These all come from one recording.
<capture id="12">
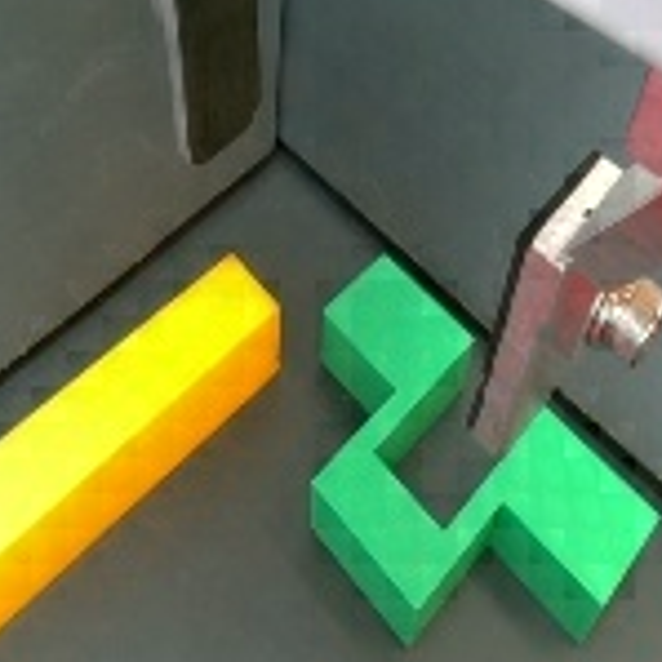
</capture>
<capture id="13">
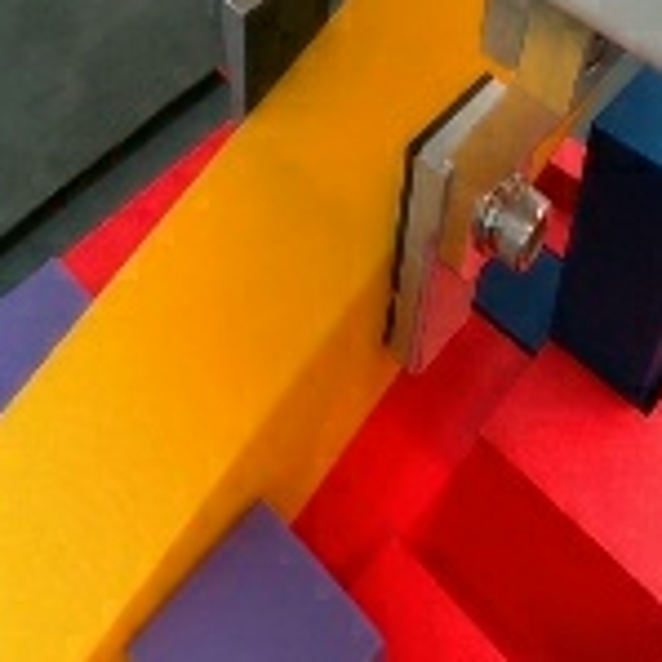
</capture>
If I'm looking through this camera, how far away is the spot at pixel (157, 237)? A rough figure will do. Approx. 12 cm.
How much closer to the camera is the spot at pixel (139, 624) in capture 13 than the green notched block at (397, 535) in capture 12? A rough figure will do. 18 cm.
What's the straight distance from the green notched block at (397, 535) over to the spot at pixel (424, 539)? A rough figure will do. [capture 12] Approx. 1 cm.
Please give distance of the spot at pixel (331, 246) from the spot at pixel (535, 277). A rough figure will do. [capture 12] Approx. 30 cm.
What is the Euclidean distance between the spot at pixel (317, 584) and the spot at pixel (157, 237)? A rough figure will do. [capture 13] Approx. 5 cm.
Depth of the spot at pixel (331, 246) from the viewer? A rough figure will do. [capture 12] Approx. 41 cm.
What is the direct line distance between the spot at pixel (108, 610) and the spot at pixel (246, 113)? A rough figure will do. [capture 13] Approx. 7 cm.
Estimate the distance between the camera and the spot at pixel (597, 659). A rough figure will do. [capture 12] Approx. 29 cm.
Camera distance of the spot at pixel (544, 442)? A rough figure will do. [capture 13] Approx. 19 cm.
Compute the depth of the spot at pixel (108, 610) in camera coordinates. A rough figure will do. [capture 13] Approx. 10 cm.
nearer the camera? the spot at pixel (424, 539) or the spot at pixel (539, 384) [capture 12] The spot at pixel (539, 384).
